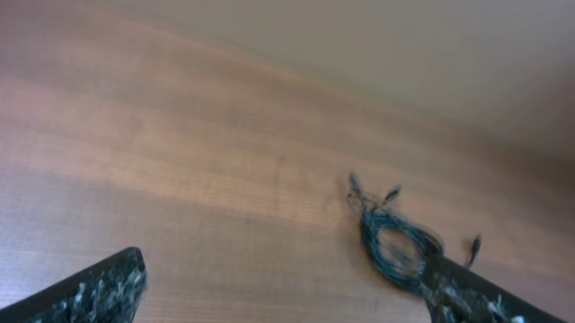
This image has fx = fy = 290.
[request] Compute the depth of the surface at <557, 138> in camera coordinates. (in mm) Number only.
[reply] 743
[request] Give me the depth of the surface at <355, 170>. (in mm) Number only.
[reply] 417
[request] Please tell me the depth of the surface at <260, 205> as seen from the camera. (in mm) Number only.
[reply] 307
[request] Compare the surface at <77, 269> with the surface at <137, 110>: which one is closer to the camera?
[reply] surface at <77, 269>
[request] Guess how far the surface at <181, 214> is from the lens. (in mm) Number only.
[reply] 264
[request] Using depth, how far is the surface at <77, 269> from the surface at <557, 138> in mm? Number only.
[reply] 1010
